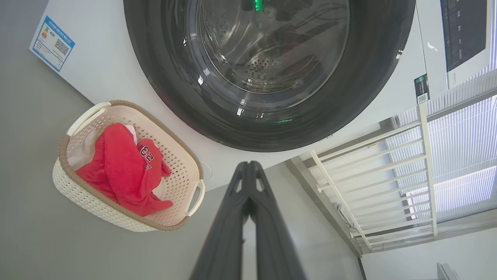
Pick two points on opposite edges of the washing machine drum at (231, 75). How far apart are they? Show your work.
Physical size: about 47.1 cm
Edges: (146, 75), (390, 75)
Apparent size = 390 - 146 = 244 px
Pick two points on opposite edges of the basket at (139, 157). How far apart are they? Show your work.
Physical size: about 25.2 cm
Edges: (100, 217), (162, 124)
Apparent size = sqrt((162 - 100)^2 + (217 - 124)^2) = 112 px
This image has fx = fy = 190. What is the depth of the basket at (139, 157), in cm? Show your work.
Depth = focal length * physical size / apparent size = 190 * 25.2 / 112 = 42.8 cm
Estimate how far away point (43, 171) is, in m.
0.366
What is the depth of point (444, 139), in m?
1.586
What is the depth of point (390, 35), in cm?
30.0
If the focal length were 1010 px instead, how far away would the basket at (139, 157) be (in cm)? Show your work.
Depth = focal length * physical size / apparent size = 1010 * 25.2 / 112 = 227.2 cm
